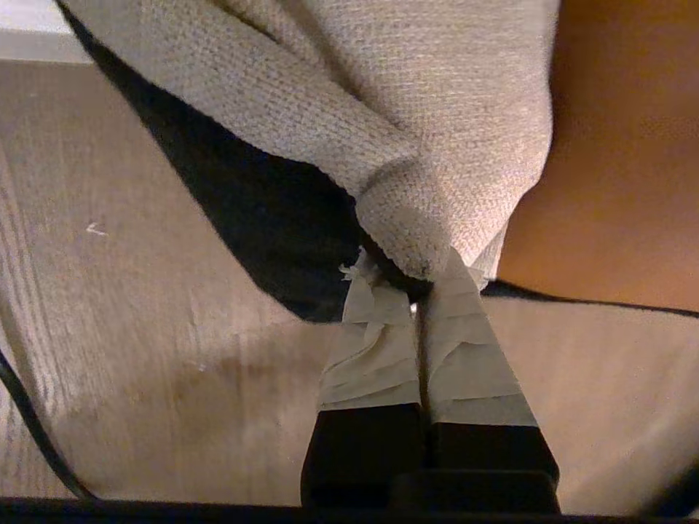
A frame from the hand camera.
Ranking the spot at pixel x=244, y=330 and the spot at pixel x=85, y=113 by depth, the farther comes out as the spot at pixel x=244, y=330.
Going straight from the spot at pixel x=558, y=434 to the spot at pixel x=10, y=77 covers 104.3 centimeters.
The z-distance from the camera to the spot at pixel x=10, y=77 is 29.4 centimeters.
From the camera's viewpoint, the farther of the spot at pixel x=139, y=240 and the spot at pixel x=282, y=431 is the spot at pixel x=282, y=431.
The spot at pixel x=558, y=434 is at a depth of 96.4 centimeters.
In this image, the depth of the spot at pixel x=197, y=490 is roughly 47.0 centimeters.
